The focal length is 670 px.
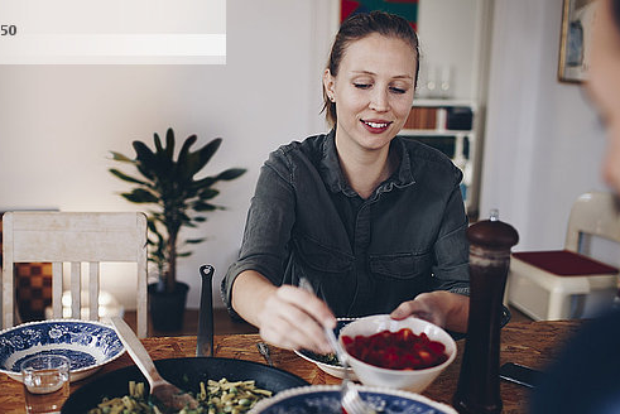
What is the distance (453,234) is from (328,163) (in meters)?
0.37

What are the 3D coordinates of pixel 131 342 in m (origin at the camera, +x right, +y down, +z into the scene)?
(-0.31, 0.24, 1.16)

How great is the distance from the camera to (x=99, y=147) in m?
3.93

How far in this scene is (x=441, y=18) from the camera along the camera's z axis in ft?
17.8

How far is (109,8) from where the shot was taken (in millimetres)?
3828

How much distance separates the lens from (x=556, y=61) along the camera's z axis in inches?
165

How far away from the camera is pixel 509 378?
1.26 meters

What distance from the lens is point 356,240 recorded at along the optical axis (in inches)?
68.4

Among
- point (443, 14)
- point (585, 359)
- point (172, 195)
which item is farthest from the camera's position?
point (443, 14)

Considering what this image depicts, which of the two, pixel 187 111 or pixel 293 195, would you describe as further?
pixel 187 111

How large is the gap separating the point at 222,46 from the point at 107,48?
2.17 feet

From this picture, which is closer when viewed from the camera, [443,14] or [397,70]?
[397,70]

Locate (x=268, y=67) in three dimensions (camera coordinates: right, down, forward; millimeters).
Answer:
(-251, -840, 4037)

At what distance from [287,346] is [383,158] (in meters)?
0.77

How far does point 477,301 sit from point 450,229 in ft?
2.13

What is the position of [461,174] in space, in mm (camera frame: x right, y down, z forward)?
(418, -89, 1847)

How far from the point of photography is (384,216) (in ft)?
5.71

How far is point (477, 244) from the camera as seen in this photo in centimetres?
104

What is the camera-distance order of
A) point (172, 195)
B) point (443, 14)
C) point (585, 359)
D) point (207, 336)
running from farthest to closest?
1. point (443, 14)
2. point (172, 195)
3. point (207, 336)
4. point (585, 359)

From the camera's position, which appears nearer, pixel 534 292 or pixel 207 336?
pixel 207 336

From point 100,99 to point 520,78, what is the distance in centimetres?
268

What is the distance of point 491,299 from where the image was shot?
3.48ft

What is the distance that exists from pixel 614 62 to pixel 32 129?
12.5ft
